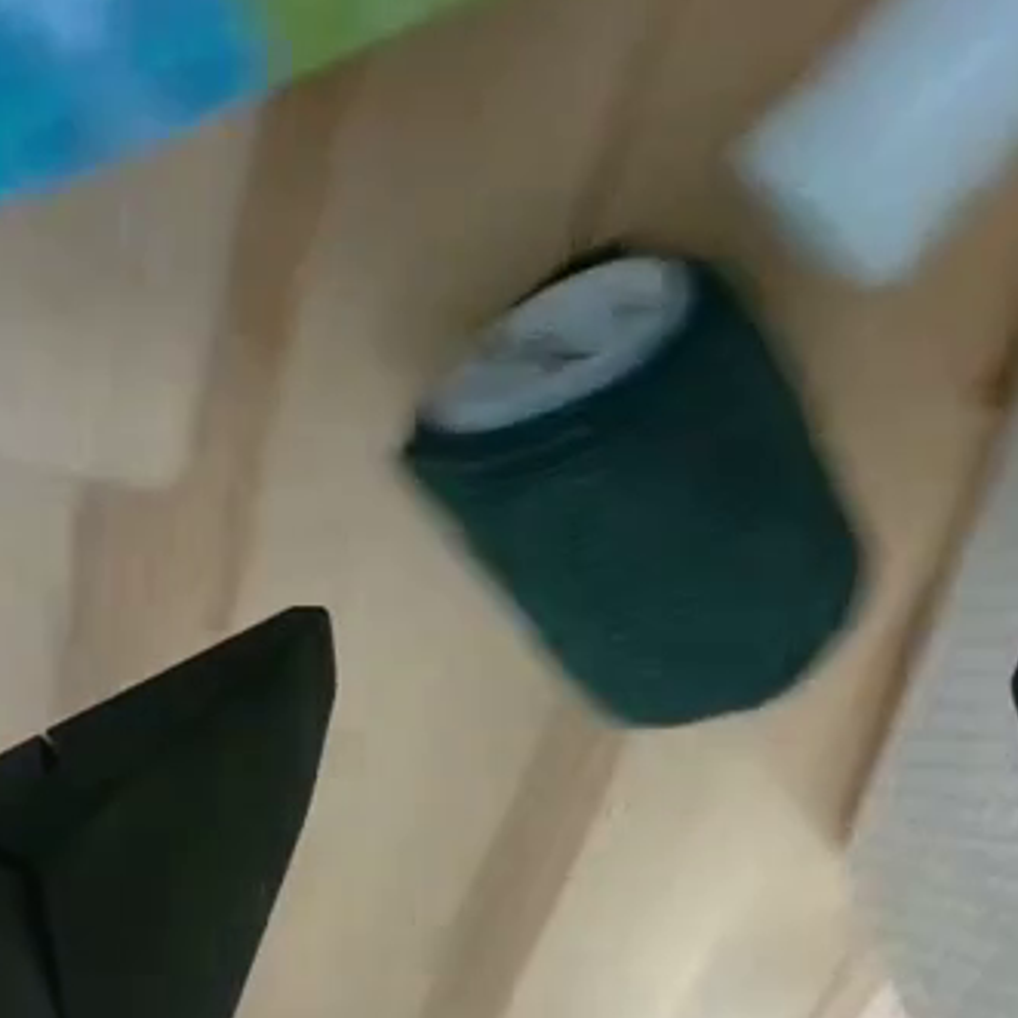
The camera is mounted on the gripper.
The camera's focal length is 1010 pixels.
| distance from camera to the dark green roll | 4.8 inches. |
| the dark green roll_width | 2.5 inches. |
